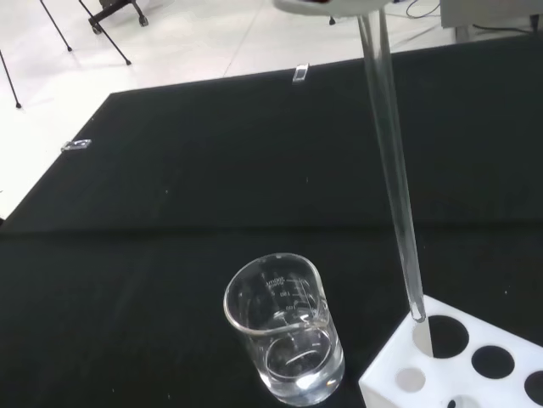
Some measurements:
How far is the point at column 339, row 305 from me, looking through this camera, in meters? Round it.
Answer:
Roughly 0.44 meters.
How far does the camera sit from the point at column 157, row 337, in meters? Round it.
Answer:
The depth is 0.47 meters.
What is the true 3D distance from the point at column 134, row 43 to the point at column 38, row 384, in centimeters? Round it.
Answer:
About 302 centimeters.
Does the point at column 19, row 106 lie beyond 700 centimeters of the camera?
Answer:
No
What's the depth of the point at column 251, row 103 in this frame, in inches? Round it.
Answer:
Depth: 29 inches.
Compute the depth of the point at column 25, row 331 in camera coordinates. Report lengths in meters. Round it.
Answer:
I'd say 0.52 meters.
